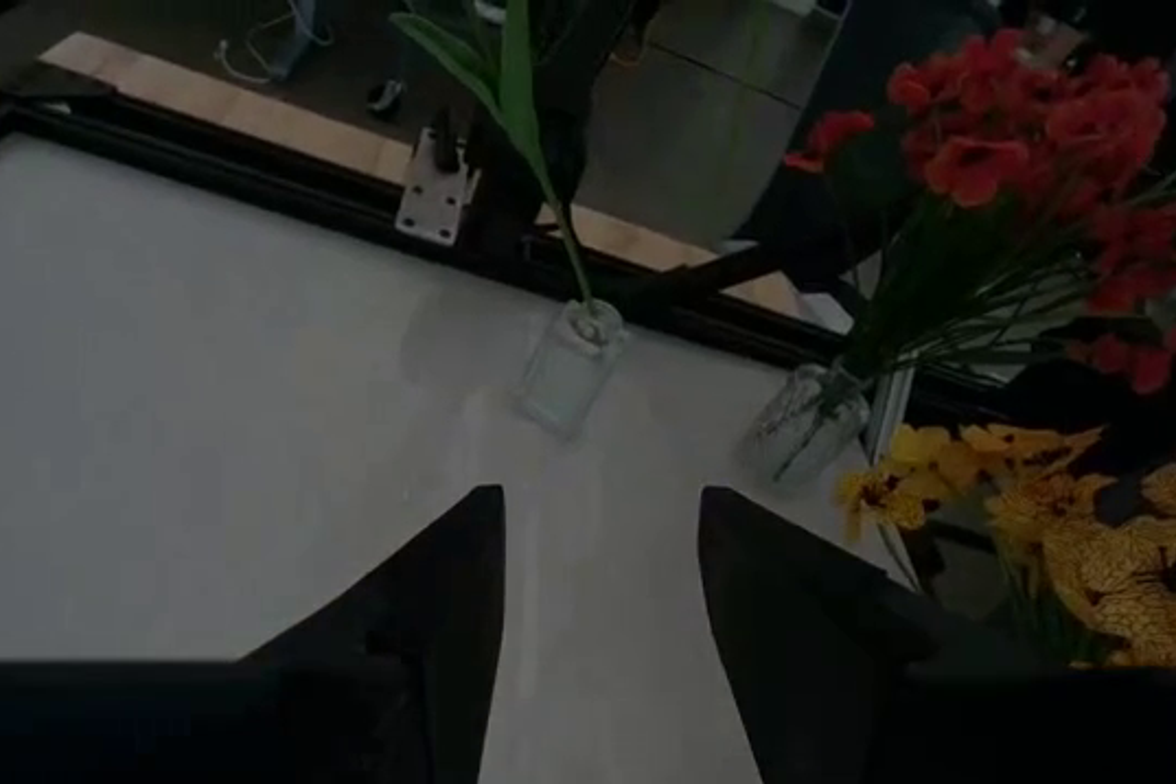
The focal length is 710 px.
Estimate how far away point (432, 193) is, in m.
0.621
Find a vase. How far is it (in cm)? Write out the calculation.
Location: (581, 342)
Edges: (539, 421), (605, 302)
Size in pixels = √((605 − 539)² + (421 − 302)²) = 136 px
True size ≈ 9.8 cm
Depth = focal length × true size ÷ size in pixels = 710 × 9.8 ÷ 136 = 51.2 cm
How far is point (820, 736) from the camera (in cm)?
7.0
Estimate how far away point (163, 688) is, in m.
0.035
